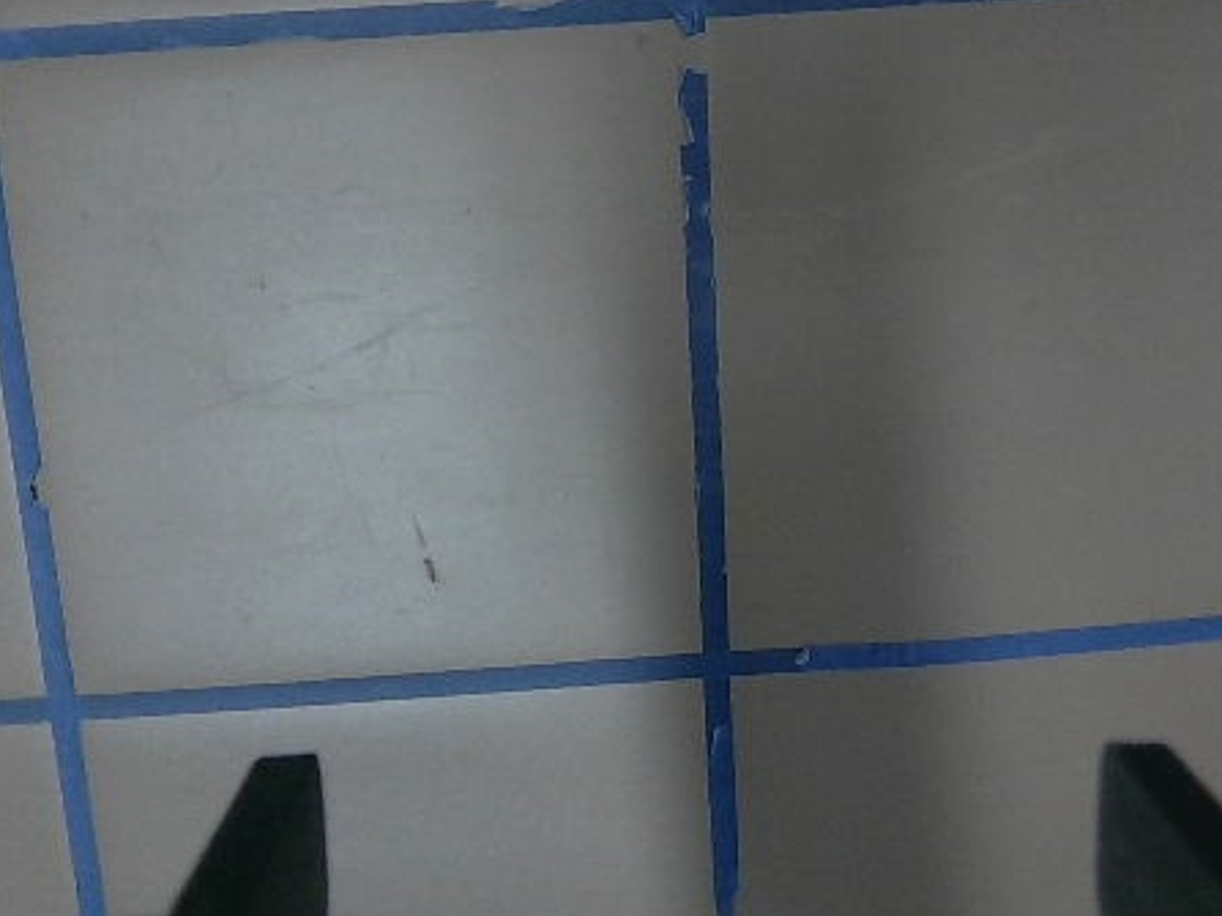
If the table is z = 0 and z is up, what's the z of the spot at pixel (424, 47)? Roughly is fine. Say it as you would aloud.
zero inches
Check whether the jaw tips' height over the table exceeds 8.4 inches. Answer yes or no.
yes
